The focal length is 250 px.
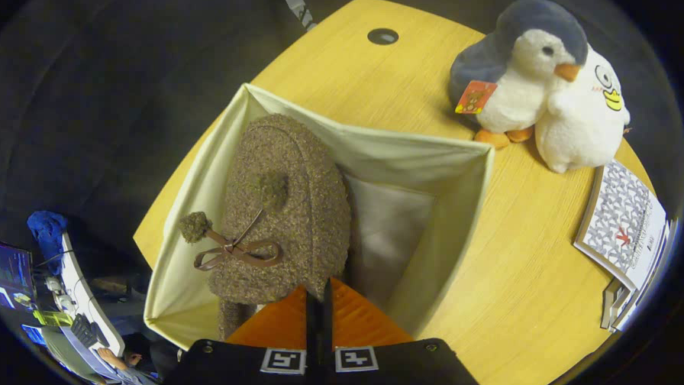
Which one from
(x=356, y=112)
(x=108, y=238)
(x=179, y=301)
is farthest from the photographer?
(x=108, y=238)

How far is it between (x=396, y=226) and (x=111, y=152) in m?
0.787

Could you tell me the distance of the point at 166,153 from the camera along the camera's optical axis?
679 millimetres

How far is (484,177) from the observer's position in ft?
0.413

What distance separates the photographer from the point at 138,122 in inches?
20.50

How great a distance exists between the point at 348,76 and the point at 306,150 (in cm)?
26.7

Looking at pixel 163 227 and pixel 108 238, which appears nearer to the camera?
pixel 163 227

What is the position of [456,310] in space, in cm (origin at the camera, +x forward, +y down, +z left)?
(25.8, 16.9, -14.7)

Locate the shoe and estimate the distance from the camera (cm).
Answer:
[282, 205], 14.3 cm

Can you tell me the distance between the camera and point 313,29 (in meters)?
0.397

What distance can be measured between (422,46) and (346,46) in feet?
0.437

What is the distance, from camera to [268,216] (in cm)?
14.4

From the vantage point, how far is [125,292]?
74.9 cm

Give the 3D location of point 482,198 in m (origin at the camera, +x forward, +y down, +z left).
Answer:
(0.125, 0.005, -0.079)

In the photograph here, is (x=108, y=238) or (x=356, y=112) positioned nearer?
(x=356, y=112)

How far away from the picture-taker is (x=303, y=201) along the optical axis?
0.467 feet

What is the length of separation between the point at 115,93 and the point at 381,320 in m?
0.761

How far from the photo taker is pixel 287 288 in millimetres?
125
